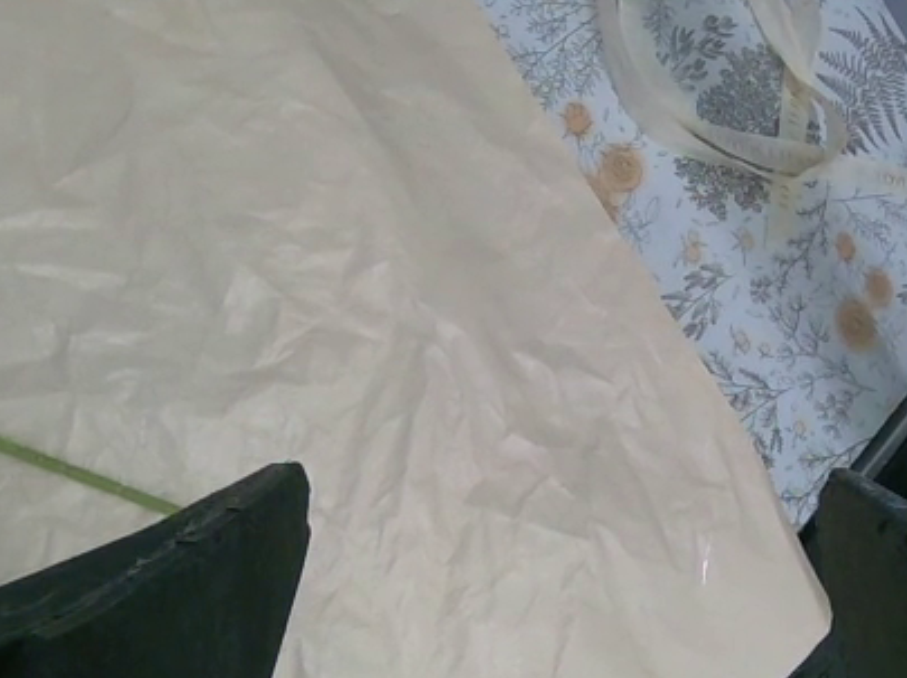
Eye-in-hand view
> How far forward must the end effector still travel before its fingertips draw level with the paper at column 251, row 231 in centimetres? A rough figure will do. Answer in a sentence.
It's 22 cm.
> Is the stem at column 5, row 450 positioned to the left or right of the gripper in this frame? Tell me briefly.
Left, no doubt.
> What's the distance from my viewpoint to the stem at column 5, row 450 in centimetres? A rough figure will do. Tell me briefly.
Roughly 33 cm from the viewpoint.
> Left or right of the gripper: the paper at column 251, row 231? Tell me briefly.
Left.
